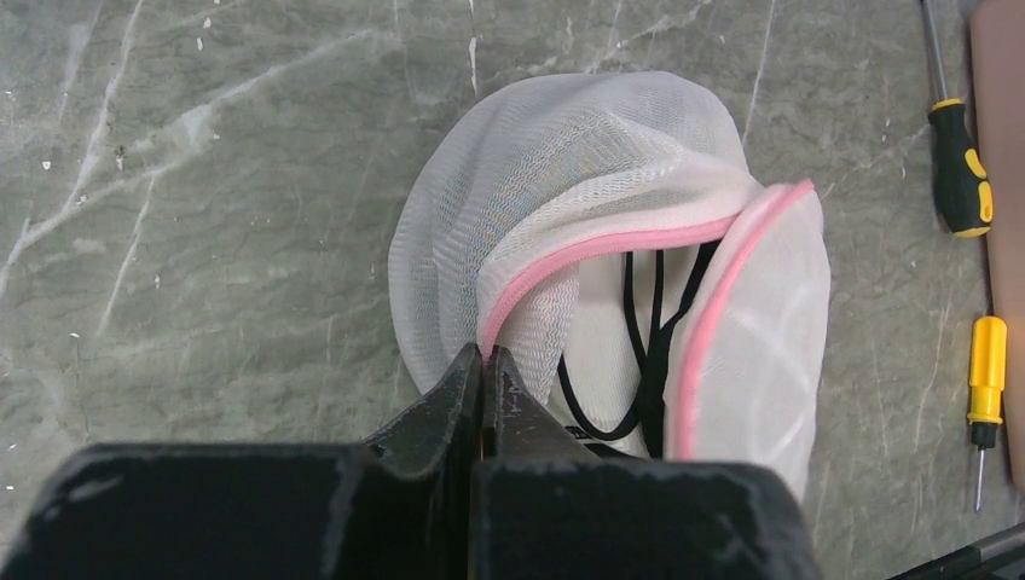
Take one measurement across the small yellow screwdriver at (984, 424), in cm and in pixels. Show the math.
Physical size ≈ 14.7 cm
Endpoints: (980, 510), (990, 316)
Size in pixels = √((990 − 980)² + (510 − 316)²) = 194 px
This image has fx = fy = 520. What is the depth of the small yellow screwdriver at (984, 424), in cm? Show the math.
Distance from the camera = focal length × physical size ÷ size in pixels = 520 × 14.7 ÷ 194 = 39.4 cm
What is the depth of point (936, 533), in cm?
36.8
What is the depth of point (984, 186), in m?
0.370
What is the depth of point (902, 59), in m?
0.389
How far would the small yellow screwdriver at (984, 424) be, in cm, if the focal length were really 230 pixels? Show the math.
Distance from the camera = focal length × physical size ÷ size in pixels = 230 × 14.7 ÷ 194 = 17.4 cm
